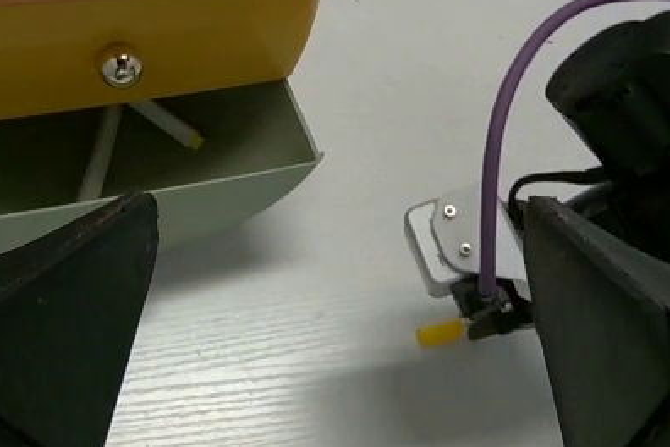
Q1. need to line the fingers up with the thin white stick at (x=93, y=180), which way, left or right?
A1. The answer is left.

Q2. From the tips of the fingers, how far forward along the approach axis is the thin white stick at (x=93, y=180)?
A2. Around 155 millimetres forward.

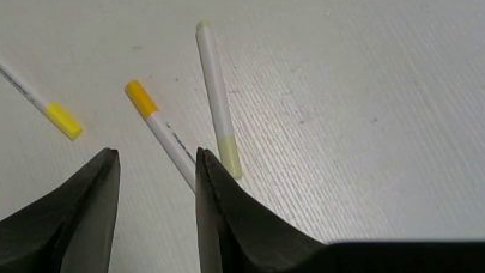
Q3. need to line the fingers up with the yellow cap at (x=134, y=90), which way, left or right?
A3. The answer is left.

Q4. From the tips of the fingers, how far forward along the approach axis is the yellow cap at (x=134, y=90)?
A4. Around 152 millimetres forward.

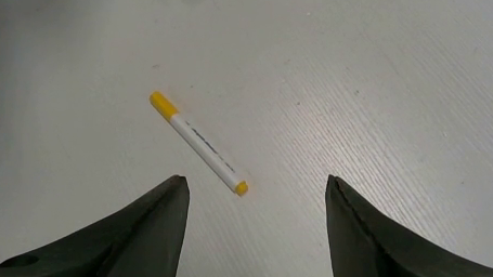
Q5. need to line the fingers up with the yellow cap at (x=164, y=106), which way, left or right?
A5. The answer is left.

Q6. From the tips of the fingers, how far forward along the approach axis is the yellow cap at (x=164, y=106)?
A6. Around 180 millimetres forward.

